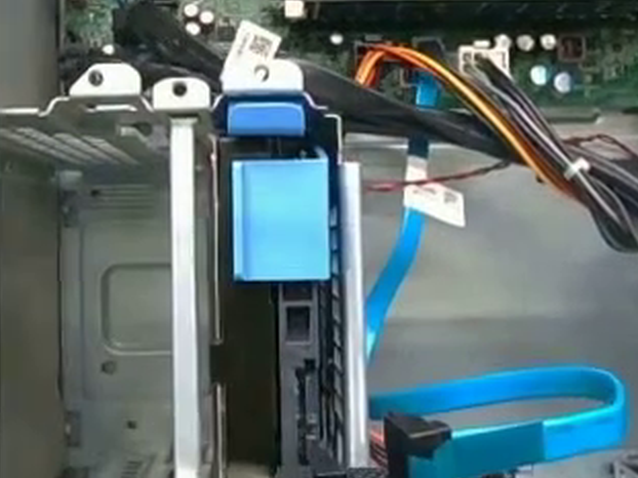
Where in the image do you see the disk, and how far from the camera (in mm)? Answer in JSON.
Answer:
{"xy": [282, 288], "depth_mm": 181}

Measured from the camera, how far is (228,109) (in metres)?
0.177

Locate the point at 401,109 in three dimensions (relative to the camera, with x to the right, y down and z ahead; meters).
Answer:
(0.026, -0.041, 0.258)

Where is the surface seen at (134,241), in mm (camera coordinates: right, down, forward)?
(-75, 1, 326)

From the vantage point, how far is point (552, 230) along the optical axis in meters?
0.344

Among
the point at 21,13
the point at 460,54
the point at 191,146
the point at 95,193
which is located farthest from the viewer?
the point at 95,193

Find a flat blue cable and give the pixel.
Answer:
[515,450]

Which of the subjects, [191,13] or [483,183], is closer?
[191,13]

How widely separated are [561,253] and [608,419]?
0.194 meters

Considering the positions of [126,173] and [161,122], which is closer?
[161,122]

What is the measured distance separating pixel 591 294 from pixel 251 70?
22.1cm

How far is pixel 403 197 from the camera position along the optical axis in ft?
0.900

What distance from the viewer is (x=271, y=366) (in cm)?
18.1

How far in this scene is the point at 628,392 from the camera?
1.134 ft

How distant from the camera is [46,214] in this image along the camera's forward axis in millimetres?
301

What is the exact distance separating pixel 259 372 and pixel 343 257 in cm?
3.2

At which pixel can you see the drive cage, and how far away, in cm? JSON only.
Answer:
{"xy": [111, 304], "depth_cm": 32.7}

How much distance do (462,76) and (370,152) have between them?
0.130ft

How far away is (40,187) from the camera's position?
28.7 cm

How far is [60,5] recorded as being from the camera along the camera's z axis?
0.999ft
